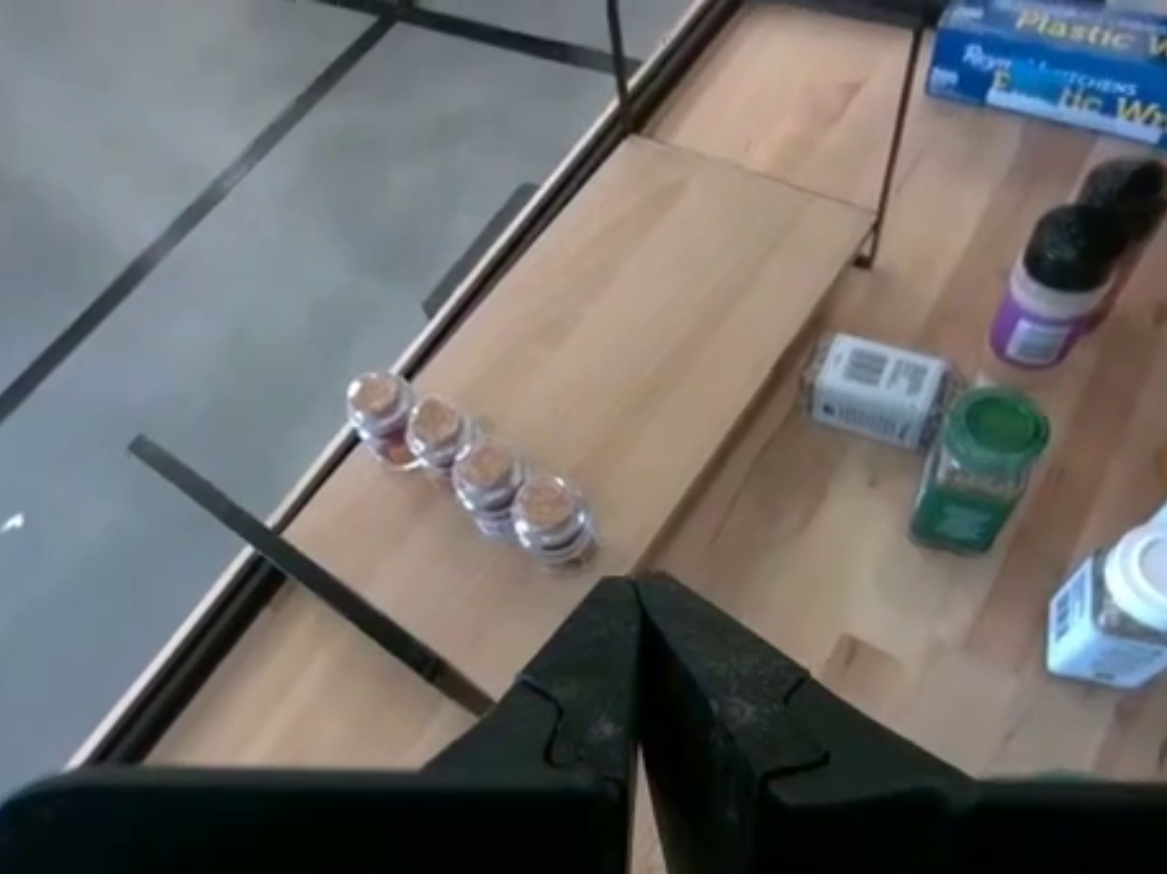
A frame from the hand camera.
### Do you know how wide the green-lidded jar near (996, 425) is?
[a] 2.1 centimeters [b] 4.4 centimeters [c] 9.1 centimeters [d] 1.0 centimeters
b

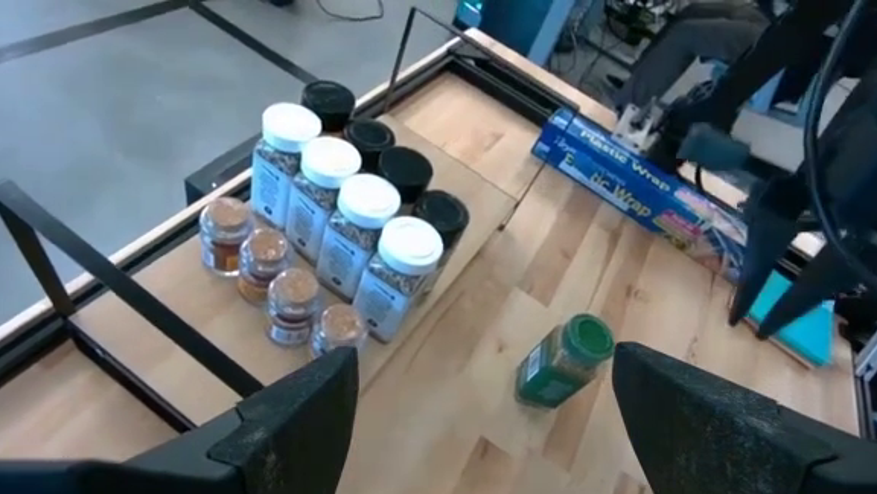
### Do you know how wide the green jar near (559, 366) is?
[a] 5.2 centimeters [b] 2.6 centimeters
a

